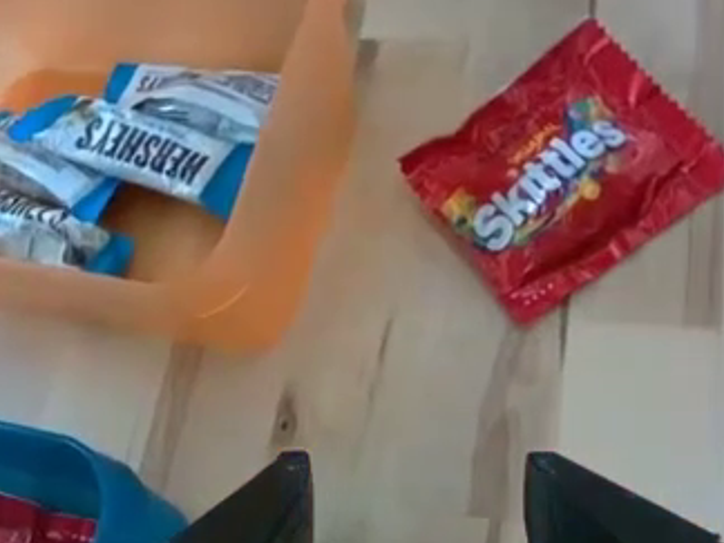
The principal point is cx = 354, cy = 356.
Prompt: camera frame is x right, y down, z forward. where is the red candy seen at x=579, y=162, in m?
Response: (0.070, -0.060, 0.225)

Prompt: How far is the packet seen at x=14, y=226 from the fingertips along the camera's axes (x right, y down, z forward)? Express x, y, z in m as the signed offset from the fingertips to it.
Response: (-0.133, -0.065, 0.151)

